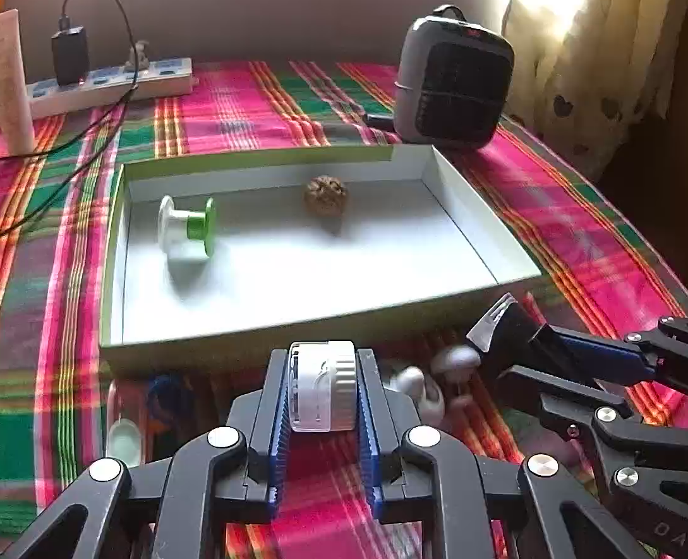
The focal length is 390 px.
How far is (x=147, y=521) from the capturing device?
0.204 feet

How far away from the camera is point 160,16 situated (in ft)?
1.466

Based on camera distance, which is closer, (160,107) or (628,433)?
(628,433)

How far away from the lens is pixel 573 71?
0.633 m

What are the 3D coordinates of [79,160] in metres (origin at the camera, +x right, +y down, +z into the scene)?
(-0.233, -0.104, 0.276)

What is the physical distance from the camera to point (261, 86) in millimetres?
430

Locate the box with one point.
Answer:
(258, 333)

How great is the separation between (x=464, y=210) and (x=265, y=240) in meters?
0.148

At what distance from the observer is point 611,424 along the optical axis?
0.099 m

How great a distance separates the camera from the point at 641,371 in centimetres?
12.6

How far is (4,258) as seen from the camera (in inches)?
7.56

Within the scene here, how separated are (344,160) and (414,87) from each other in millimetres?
117

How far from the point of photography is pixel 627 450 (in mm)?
90

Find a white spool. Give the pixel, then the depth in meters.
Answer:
(323,394), 0.100 meters

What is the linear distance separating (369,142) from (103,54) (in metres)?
0.460

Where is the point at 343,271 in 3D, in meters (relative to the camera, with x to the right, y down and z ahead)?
(0.000, -0.005, 0.239)

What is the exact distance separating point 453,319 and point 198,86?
0.399m

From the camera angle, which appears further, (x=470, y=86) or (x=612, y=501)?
(x=470, y=86)

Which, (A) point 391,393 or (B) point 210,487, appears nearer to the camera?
(B) point 210,487
